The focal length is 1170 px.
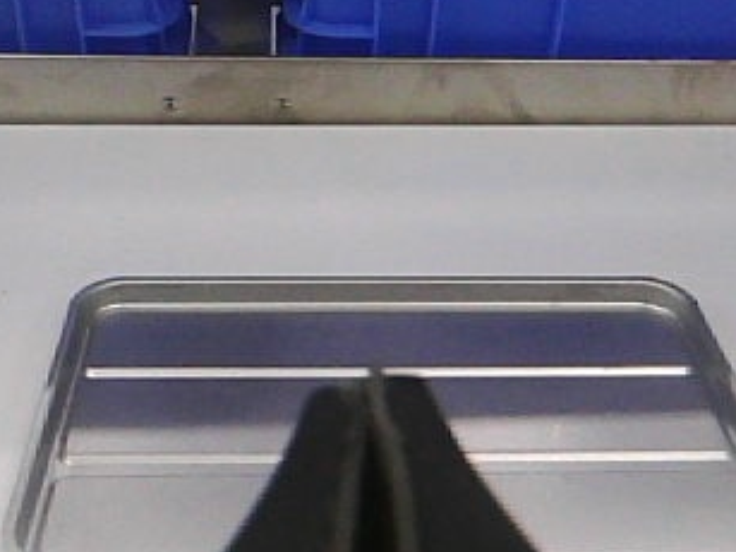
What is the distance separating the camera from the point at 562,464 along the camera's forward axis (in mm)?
388

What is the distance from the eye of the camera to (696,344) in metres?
0.437

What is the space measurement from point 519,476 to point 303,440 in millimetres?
291

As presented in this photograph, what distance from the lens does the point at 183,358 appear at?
0.424 m

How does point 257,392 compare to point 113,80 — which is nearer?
point 257,392

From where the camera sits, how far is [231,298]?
17.77 inches

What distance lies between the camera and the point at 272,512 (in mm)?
91

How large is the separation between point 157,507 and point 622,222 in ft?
0.814

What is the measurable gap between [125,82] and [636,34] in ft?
0.835

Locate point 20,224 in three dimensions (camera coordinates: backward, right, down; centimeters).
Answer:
(-49.9, -14.8, -2.2)

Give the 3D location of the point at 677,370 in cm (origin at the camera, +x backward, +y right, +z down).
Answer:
(-42.5, 11.0, 3.3)

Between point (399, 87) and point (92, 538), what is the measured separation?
11.61 inches

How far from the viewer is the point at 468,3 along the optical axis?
56.1cm

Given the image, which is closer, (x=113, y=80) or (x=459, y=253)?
(x=459, y=253)

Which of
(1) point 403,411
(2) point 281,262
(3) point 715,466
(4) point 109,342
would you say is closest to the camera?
(1) point 403,411

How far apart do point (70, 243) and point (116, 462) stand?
0.137 meters

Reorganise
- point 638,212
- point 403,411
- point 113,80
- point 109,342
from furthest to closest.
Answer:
point 113,80 > point 638,212 > point 109,342 > point 403,411

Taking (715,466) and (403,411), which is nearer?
(403,411)

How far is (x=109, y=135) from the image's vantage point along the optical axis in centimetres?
57.0

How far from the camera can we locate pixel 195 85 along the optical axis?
574 mm

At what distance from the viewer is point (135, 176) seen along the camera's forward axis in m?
0.537

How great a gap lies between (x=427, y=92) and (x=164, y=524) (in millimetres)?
289

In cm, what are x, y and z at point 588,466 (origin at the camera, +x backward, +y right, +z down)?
(-38.8, 7.1, 6.1)
